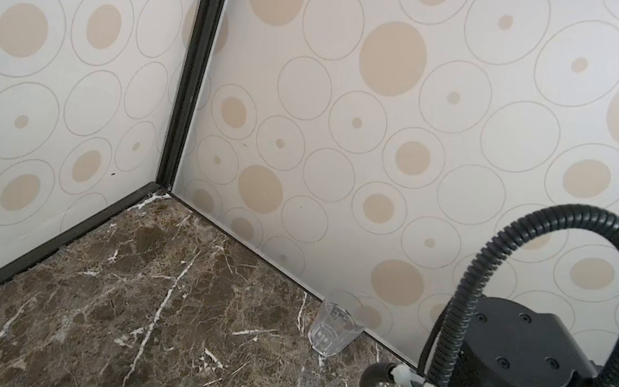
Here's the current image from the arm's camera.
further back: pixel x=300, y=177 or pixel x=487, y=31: pixel x=300, y=177
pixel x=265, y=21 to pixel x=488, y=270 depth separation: 48 cm
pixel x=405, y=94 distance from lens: 62 cm
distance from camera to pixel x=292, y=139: 72 cm
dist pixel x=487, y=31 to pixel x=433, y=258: 37 cm
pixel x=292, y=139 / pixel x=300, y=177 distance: 7 cm
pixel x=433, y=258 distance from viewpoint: 71 cm
